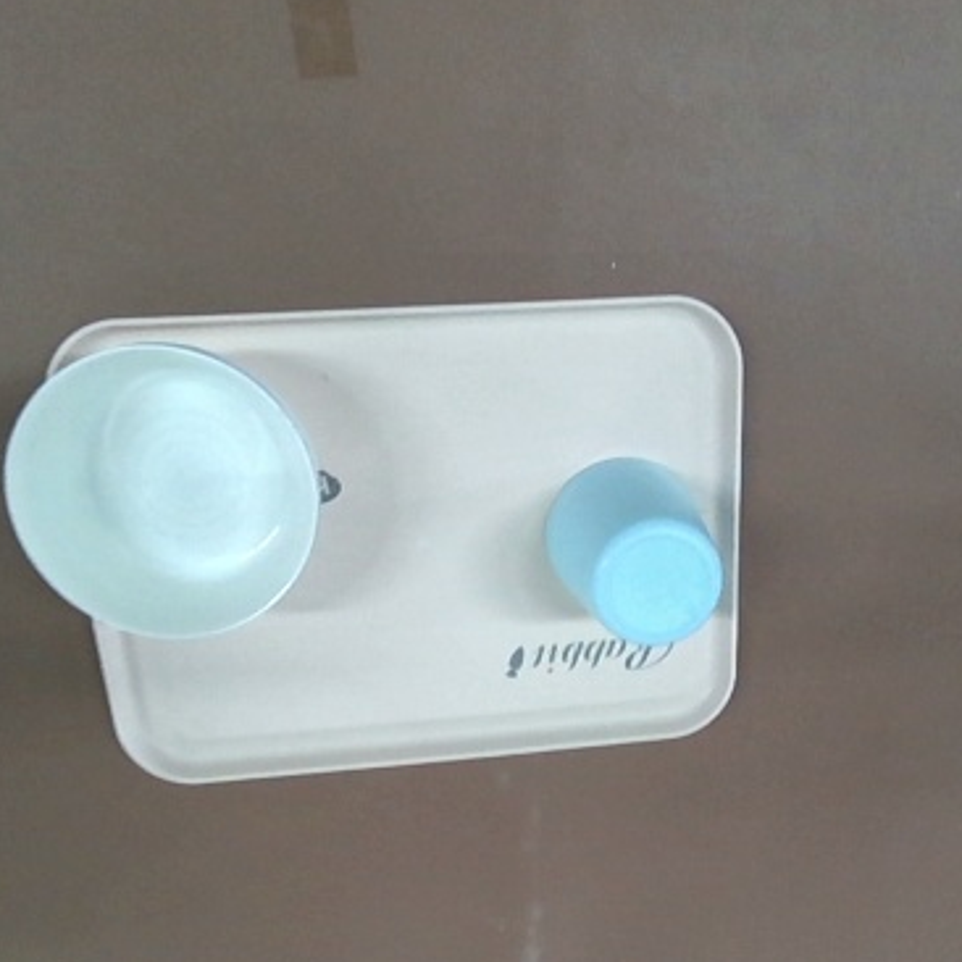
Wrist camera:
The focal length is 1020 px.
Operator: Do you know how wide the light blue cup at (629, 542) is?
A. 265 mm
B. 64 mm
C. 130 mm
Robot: B
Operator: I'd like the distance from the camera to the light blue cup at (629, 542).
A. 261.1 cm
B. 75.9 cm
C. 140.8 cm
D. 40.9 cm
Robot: D
